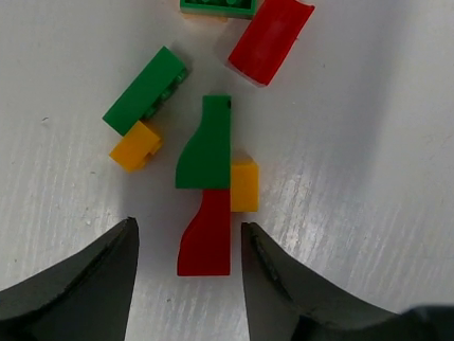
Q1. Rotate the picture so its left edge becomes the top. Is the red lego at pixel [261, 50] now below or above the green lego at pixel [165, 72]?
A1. Below

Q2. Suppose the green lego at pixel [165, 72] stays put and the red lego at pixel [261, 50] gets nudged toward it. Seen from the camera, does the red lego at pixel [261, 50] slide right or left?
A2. Left

